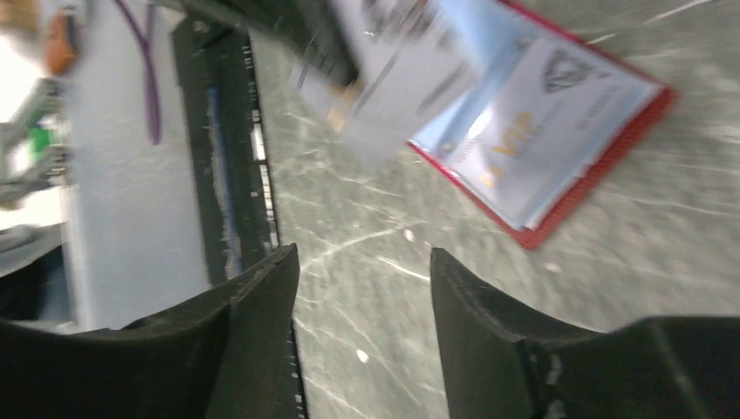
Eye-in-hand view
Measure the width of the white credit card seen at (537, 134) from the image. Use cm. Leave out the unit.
6.3
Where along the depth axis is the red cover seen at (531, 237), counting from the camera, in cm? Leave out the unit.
21.4
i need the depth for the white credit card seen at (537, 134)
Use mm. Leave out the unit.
204
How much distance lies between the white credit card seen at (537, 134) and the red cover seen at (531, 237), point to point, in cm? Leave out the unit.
5.7
